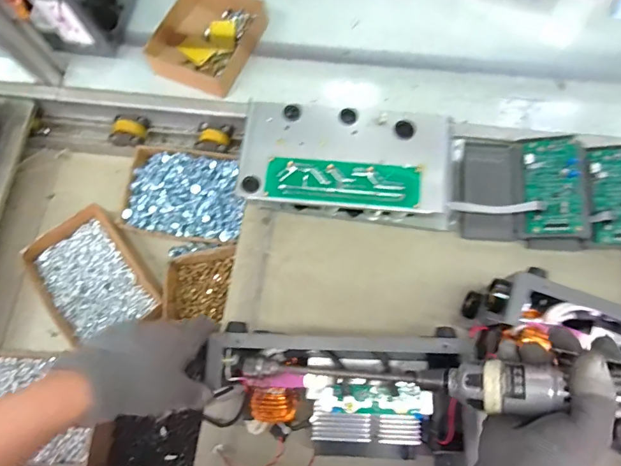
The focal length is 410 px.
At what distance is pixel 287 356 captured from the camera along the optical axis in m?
0.440

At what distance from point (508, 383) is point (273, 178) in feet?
1.284

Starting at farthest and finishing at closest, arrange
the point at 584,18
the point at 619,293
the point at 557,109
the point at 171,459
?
1. the point at 584,18
2. the point at 557,109
3. the point at 171,459
4. the point at 619,293

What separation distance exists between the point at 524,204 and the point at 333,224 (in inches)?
10.47

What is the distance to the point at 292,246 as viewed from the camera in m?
0.594

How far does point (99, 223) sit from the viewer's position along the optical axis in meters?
0.711

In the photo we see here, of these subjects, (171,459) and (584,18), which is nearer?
(171,459)

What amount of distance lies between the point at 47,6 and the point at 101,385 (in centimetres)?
62.2

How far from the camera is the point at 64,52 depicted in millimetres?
750

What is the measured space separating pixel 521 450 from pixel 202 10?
78.2cm

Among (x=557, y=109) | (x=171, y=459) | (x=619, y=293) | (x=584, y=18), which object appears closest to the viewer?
(x=619, y=293)

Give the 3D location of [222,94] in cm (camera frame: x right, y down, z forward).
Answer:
(-14.1, -22.5, 70.2)

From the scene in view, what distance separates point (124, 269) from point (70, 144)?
26.7cm

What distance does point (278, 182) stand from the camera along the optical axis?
0.566 m

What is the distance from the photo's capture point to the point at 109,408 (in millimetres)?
305

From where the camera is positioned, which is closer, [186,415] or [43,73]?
[186,415]

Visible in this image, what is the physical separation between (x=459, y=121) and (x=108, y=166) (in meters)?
0.617

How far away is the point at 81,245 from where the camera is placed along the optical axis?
2.294 feet

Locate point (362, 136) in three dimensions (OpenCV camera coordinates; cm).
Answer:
(7.5, -13.4, 57.7)

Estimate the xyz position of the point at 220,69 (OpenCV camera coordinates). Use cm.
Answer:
(-14.5, -26.5, 70.4)

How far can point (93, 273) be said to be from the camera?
68.5 centimetres

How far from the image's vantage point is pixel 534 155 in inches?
22.17

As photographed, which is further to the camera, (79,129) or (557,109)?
(79,129)
